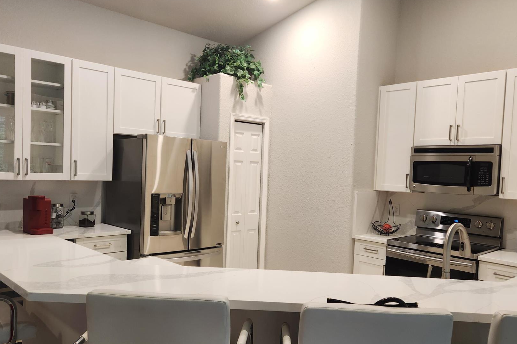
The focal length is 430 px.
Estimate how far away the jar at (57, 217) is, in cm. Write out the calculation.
Edges: (57, 203), (57, 228)
Actual size ≈ 23.1 cm
Size in the image = 228 - 203 = 25 px
Depth = focal length · actual size / size in the image = 430 · 23.1 / 25 = 397.3 cm
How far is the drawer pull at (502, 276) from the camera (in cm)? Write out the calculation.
Edges: (492, 273), (513, 277)
Actual size ≈ 15.6 cm
Size in the image = √((513 - 492)² + (277 - 273)²) = 21 px
Depth = focal length · actual size / size in the image = 430 · 15.6 / 21 = 319.4 cm
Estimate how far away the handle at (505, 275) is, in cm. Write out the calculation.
Edges: (493, 275), (515, 275)
Actual size ≈ 16.7 cm
Size in the image = 515 - 493 = 22 px
Depth = focal length · actual size / size in the image = 430 · 16.7 / 22 = 326.4 cm
